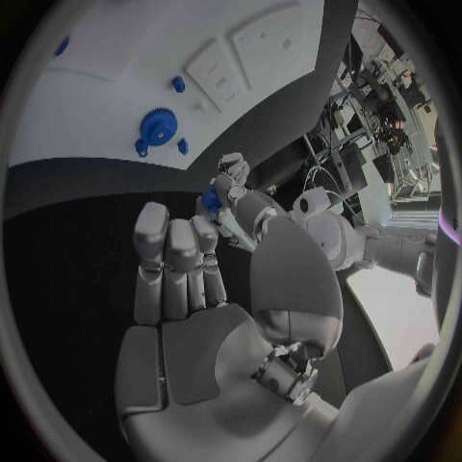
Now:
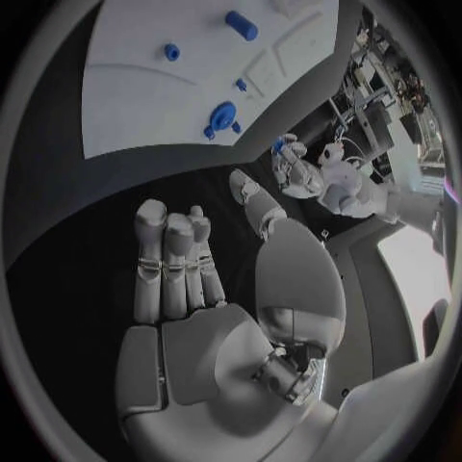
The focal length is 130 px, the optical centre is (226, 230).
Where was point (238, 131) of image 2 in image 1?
[185, 152]
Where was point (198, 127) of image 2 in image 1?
[127, 139]
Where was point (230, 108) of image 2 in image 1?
[168, 117]
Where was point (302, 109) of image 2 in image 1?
[273, 140]
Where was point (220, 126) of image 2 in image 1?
[153, 140]
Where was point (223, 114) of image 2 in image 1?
[157, 123]
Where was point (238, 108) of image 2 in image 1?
[180, 120]
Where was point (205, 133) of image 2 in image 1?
[136, 147]
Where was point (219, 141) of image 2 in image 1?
[160, 160]
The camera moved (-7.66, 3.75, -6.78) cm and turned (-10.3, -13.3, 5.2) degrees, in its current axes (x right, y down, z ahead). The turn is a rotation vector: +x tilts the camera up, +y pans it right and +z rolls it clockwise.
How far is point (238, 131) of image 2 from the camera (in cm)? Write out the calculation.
In image 1: (185, 152)
Lens distortion: too large to triangulate
Estimated depth ≈ 28.9 cm
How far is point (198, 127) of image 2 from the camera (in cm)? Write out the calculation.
In image 1: (127, 139)
Lens distortion: too large to triangulate
Estimated depth ≈ 23.0 cm
